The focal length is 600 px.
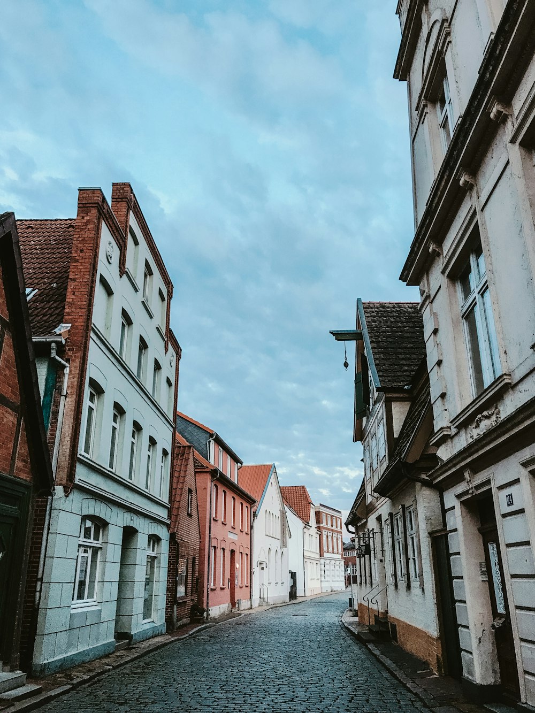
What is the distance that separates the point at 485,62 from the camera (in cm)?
671

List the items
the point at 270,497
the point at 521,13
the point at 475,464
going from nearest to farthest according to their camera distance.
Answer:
the point at 521,13, the point at 475,464, the point at 270,497

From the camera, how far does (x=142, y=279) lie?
17.6 metres

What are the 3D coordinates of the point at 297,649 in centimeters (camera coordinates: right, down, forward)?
(72, 698, 1438)

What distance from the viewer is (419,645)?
37.9ft

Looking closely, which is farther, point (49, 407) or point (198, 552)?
point (198, 552)

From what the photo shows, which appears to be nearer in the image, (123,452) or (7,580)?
(7,580)

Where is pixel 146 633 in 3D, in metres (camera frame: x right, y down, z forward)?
(-3.25, 7.44, 16.25)

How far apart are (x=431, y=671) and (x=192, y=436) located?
20.3 m

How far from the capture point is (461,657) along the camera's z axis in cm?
871

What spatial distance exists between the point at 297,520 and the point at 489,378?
159 feet

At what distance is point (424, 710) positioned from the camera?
7641 millimetres

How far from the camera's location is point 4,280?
882 cm

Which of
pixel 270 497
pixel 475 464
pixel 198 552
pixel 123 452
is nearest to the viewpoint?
pixel 475 464

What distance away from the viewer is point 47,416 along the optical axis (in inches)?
452

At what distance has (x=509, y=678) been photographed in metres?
7.27

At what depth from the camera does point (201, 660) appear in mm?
12680

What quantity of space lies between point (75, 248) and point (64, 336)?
209 centimetres

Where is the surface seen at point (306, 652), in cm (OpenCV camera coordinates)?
(88, 676, 1377)

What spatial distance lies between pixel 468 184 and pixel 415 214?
356 cm

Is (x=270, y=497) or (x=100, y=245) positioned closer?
(x=100, y=245)

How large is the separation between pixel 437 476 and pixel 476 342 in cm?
214

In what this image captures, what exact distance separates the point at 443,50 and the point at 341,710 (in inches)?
384
